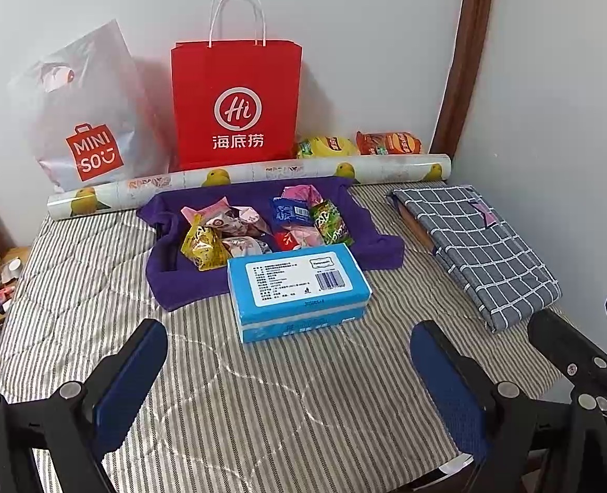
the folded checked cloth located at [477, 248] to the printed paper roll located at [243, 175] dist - 0.438 meters.
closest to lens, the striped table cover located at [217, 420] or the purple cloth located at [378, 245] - The striped table cover.
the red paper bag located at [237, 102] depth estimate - 0.513 meters.
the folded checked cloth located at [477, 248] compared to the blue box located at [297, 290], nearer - The blue box.
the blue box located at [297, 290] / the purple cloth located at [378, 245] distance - 0.169 meters.
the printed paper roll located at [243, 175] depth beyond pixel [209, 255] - 0.151 meters.
